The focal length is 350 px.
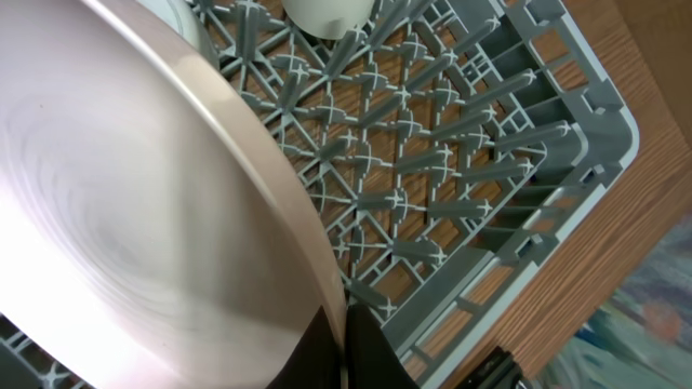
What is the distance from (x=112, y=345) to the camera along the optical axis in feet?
0.49

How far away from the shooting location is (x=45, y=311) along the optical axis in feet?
0.48

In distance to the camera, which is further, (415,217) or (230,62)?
(415,217)

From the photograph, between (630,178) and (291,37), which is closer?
(291,37)

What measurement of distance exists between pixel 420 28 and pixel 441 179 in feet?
0.50

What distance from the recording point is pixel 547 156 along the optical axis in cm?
36.8

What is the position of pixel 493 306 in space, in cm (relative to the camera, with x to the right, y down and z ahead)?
(10.7, 8.0, 24.7)

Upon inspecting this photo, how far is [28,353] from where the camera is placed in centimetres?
23.9

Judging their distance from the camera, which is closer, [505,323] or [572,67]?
[572,67]

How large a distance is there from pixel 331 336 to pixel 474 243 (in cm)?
29.7

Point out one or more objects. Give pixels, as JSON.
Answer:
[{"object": "pinkish-white plate", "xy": [129, 204]}]

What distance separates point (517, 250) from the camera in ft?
0.93

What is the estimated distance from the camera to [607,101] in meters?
0.30

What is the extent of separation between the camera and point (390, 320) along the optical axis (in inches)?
12.29

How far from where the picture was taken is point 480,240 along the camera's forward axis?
337 millimetres

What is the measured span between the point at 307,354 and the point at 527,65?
0.36 metres

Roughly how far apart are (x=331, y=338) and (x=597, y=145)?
357 mm

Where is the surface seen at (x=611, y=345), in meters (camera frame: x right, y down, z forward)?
(0.643, 0.365, 0.831)
